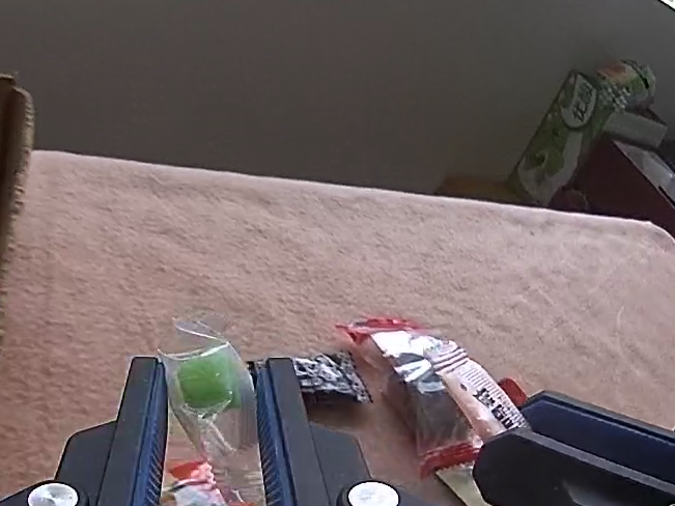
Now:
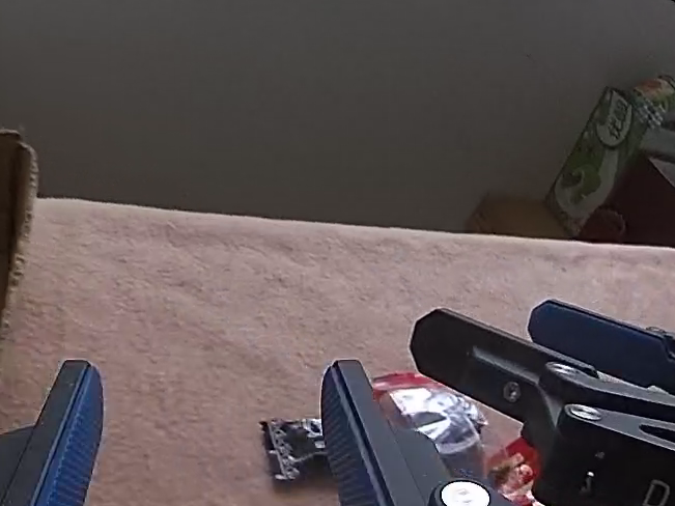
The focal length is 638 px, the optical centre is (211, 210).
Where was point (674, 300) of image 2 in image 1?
[640, 267]
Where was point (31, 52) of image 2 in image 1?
[5, 22]
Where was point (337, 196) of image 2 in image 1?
[304, 171]
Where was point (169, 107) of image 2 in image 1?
[140, 79]
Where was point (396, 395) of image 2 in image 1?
[378, 337]
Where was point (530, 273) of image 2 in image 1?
[500, 235]
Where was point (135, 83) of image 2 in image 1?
[107, 55]
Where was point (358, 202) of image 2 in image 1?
[324, 178]
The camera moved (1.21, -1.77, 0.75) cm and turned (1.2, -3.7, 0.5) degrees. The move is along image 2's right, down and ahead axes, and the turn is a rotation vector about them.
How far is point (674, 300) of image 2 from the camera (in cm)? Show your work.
Same point in image 1: (640, 267)
Lens distortion: too large to triangulate
Depth ~ 40.4 cm
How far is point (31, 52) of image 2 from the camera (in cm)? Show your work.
Same point in image 1: (5, 22)
Lens distortion: too large to triangulate
Depth ~ 70.1 cm
